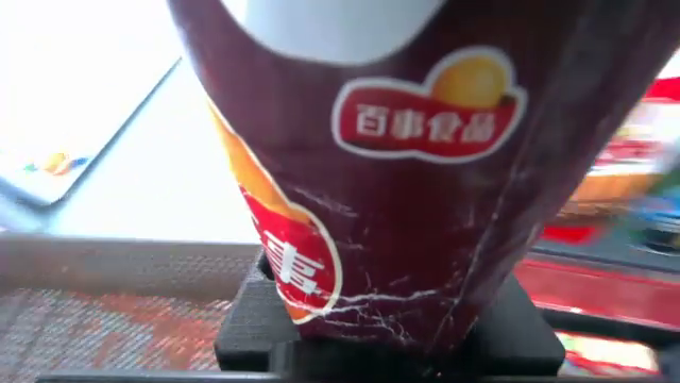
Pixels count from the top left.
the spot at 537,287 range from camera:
28.1 cm.
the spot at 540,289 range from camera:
28.1 cm.
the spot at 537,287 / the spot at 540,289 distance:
0.3 cm.
